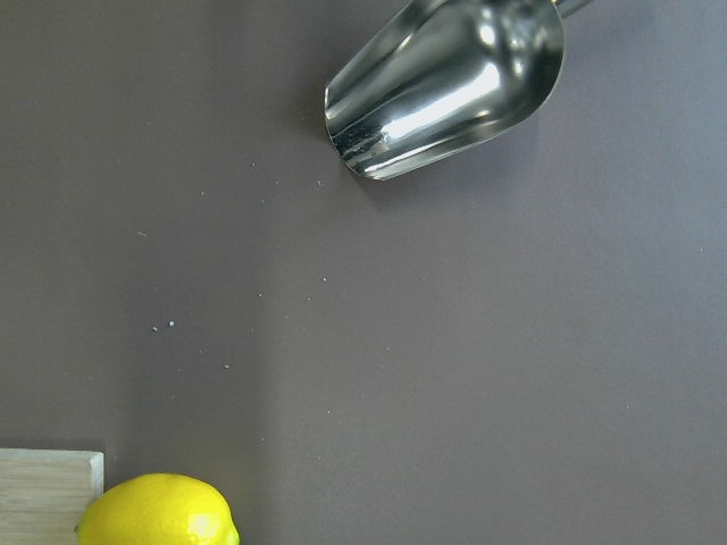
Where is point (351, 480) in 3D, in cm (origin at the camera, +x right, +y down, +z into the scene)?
(-0.9, 13.9, 34.7)

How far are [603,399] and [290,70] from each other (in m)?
0.300

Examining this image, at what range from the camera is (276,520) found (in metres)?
0.346

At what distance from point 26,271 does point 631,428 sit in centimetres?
41.1

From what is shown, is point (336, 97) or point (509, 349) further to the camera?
point (509, 349)

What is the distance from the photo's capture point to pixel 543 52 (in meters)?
0.311

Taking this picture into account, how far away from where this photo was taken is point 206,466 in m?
0.344

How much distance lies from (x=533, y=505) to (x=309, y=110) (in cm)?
30.2

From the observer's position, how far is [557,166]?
348 millimetres

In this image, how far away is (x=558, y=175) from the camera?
1.142ft

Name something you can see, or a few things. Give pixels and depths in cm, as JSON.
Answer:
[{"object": "metal scoop", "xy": [448, 85], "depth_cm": 31.7}]

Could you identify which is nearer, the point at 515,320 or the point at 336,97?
the point at 336,97

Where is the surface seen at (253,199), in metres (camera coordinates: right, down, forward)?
(-0.072, -0.047, 0.342)

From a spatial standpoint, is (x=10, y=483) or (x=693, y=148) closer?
(x=10, y=483)

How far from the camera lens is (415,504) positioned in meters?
0.349

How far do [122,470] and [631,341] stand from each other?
0.347 m

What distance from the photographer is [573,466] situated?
0.352 m

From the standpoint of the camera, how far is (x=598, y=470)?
352 mm
